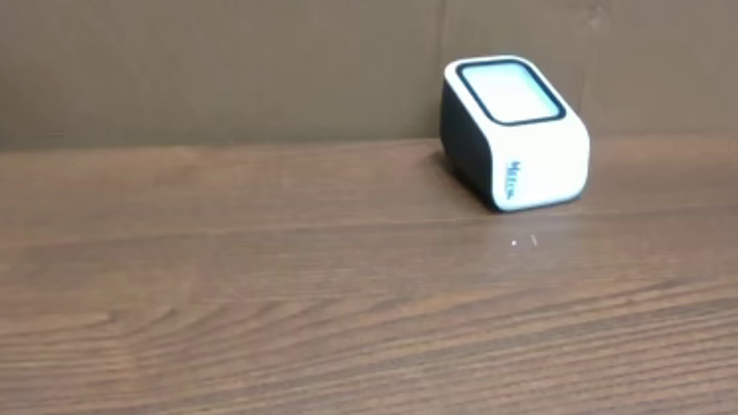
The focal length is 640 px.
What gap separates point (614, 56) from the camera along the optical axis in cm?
62.7

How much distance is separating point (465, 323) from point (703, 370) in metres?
0.133

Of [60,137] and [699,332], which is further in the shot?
[60,137]

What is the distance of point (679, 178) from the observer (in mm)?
568

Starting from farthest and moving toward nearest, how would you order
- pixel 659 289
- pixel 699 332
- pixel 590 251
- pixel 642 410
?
pixel 590 251 > pixel 659 289 > pixel 699 332 > pixel 642 410

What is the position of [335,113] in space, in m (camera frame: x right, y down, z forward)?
(-0.033, -0.090, 0.623)

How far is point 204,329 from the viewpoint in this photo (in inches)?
14.74

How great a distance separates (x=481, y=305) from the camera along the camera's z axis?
400 mm

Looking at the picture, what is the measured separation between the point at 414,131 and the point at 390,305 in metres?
0.279

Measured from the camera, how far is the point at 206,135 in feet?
2.033

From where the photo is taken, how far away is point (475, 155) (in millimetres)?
510

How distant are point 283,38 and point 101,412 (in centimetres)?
37.5

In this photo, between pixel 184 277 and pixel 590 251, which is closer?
pixel 184 277

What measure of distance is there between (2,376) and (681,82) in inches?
24.97

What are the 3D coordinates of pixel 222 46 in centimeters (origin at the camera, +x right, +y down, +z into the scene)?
(-13.2, -14.5, 58.2)

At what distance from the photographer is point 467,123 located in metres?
0.511

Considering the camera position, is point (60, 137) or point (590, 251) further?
point (60, 137)

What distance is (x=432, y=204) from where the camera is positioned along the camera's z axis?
20.25 inches

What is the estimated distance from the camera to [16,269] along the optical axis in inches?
16.71

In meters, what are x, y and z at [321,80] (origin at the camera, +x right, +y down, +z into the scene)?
(-0.045, -0.119, 0.606)

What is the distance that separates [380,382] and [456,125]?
0.262 meters

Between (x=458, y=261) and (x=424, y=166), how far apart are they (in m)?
0.155

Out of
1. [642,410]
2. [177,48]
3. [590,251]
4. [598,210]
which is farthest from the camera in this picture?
[177,48]
